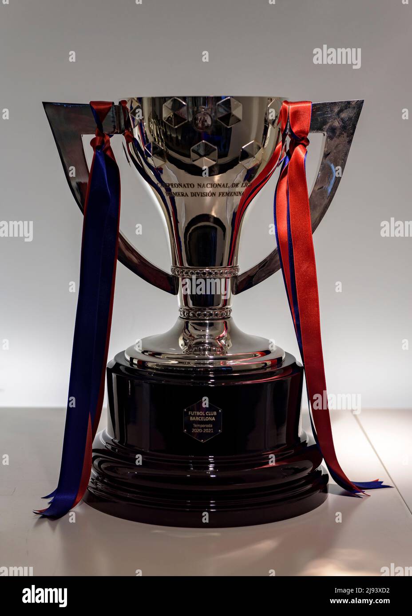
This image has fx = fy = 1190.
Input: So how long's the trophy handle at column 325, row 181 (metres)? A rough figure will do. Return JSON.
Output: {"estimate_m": 0.3}
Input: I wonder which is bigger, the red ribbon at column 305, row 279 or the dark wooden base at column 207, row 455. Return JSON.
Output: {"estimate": "red ribbon"}
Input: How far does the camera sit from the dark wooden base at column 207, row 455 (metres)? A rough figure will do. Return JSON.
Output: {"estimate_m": 1.5}
